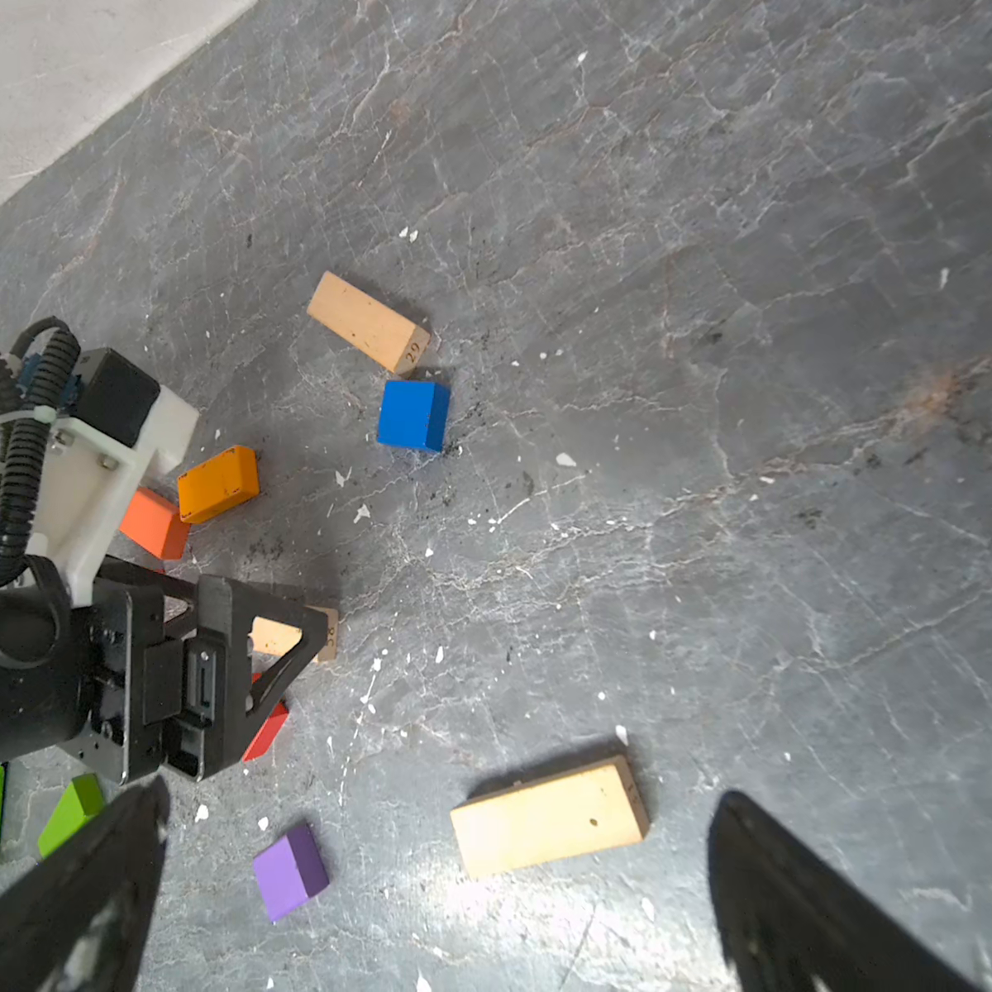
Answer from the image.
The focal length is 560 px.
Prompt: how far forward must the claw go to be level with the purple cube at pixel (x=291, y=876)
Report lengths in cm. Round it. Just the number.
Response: 10

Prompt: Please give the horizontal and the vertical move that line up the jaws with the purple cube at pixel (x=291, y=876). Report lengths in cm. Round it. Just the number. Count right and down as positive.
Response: -7, 19

